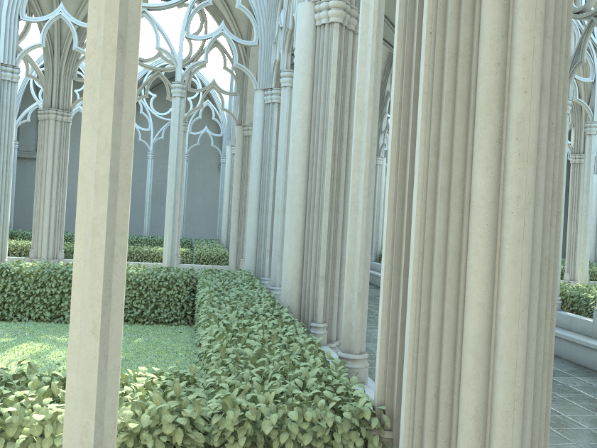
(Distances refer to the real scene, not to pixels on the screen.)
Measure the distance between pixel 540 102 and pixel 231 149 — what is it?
1784 centimetres

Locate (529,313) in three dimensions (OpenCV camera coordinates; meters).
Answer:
(0.97, 0.37, 2.62)

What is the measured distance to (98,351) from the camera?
2.47 m

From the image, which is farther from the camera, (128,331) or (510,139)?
(128,331)

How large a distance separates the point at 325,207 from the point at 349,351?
1784 mm

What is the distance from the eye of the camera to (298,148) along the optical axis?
6.46 metres

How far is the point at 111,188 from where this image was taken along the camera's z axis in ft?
8.15

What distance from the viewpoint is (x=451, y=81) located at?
106 inches

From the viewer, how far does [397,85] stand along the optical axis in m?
3.15

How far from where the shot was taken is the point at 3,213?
34.0 ft

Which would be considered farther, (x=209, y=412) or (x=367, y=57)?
(x=367, y=57)

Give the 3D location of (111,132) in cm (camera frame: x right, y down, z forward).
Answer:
(-73, -36, 246)

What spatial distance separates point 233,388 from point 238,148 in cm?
1249

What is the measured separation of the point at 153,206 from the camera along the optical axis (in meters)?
27.7

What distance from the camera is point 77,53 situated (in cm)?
1498

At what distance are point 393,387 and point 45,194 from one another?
1323 centimetres

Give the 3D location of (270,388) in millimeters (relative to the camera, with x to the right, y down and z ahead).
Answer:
(-163, 951, 3652)

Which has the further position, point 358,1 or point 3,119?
point 358,1

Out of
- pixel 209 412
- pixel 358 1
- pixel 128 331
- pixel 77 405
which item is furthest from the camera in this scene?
pixel 358 1

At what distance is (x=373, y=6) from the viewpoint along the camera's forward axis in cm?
488

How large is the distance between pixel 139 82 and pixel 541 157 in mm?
23476

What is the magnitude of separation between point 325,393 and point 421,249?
1028mm

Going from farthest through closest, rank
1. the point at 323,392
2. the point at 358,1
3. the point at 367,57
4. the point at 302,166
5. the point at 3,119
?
the point at 358,1
the point at 3,119
the point at 302,166
the point at 367,57
the point at 323,392
